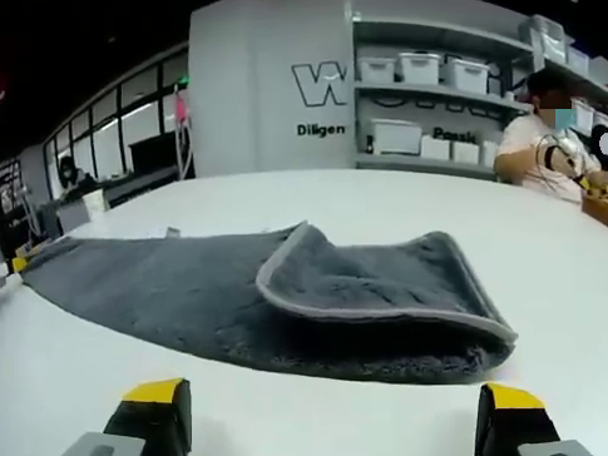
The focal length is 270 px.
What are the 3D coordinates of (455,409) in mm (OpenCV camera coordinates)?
(78, 92, 97)

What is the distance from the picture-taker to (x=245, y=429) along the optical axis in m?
0.102

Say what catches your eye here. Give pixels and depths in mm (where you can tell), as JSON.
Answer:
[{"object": "person", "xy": [544, 142]}, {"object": "towel", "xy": [187, 286], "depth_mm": 231}]

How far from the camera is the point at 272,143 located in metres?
2.576

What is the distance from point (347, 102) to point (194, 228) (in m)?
2.325

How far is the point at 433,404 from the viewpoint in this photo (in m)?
0.104

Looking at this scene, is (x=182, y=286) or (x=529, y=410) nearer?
(x=529, y=410)

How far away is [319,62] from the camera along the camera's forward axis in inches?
87.33

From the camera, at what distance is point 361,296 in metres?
0.152

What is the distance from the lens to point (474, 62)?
1826 mm

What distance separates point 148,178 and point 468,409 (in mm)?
2778

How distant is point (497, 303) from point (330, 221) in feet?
0.844

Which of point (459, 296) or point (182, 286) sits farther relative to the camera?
point (182, 286)

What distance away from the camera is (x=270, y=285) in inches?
6.38

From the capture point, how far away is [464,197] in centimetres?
52.1

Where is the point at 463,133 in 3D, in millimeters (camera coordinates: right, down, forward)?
(1486, -973, 2111)

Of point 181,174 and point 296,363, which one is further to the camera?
point 181,174

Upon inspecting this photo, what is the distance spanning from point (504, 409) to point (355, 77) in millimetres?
2605
